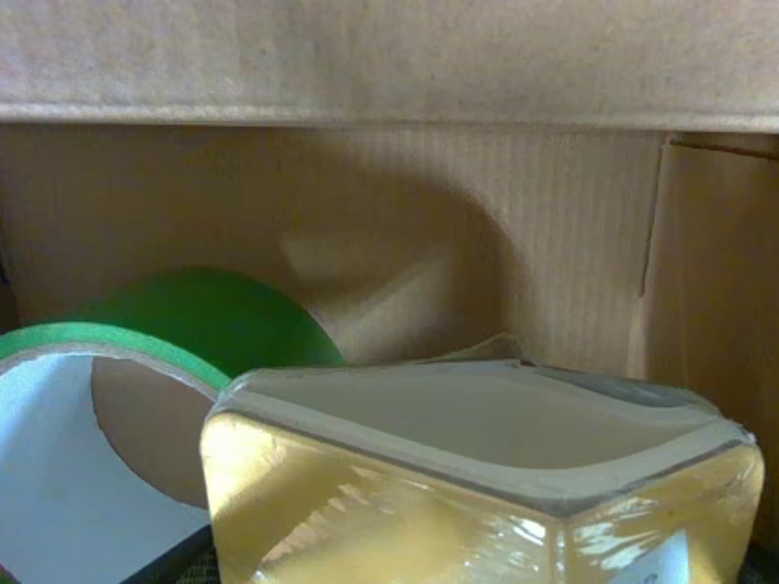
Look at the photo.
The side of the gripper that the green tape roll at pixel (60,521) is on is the left.
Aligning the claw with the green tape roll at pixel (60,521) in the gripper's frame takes 0.114 meters to the left and 0.044 meters down.
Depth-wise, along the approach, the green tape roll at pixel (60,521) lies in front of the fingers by 0.055 meters.
